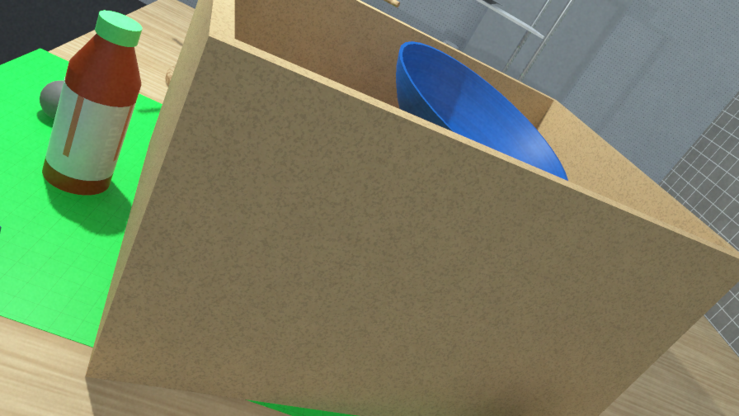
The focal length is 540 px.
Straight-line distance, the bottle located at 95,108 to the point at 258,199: 212 mm.
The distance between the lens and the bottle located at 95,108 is 406 mm.
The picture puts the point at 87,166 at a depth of 432 mm.
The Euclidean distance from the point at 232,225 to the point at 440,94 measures 293 mm.
